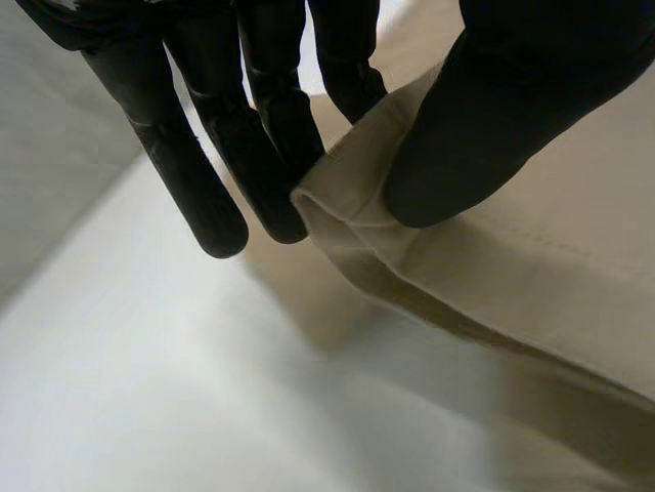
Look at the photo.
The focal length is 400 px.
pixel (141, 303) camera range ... 44cm
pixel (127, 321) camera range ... 43cm
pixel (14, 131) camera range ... 53cm
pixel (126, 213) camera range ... 56cm
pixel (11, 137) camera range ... 53cm
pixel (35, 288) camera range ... 55cm
